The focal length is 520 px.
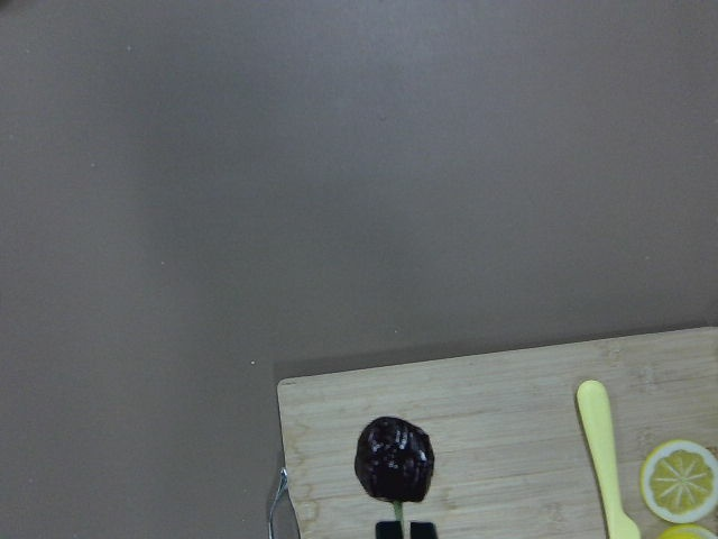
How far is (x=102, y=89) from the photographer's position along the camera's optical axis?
1.316ft

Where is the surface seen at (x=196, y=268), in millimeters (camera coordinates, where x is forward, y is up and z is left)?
(394, -1, 124)

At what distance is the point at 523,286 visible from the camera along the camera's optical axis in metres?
0.40

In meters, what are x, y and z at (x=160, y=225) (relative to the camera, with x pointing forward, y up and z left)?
(0.396, 0.033, 0.152)

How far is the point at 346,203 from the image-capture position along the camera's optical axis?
398mm

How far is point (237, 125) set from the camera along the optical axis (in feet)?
1.31

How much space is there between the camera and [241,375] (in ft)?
1.28

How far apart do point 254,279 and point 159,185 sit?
102mm

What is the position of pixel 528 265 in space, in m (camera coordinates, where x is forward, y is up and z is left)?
(0.396, 0.002, -0.129)

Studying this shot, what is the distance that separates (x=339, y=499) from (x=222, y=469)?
90 mm

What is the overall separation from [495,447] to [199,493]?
0.22 metres

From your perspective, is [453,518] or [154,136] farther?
[154,136]

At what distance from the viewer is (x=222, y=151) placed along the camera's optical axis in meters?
0.40

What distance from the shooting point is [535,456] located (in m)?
0.37

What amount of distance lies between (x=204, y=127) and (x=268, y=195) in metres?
0.07

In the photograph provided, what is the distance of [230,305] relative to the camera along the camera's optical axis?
0.39m

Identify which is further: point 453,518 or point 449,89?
point 449,89

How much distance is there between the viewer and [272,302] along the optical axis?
0.39 meters

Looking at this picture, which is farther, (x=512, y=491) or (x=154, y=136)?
(x=154, y=136)

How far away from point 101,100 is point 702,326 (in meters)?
0.49

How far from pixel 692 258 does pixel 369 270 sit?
0.25m
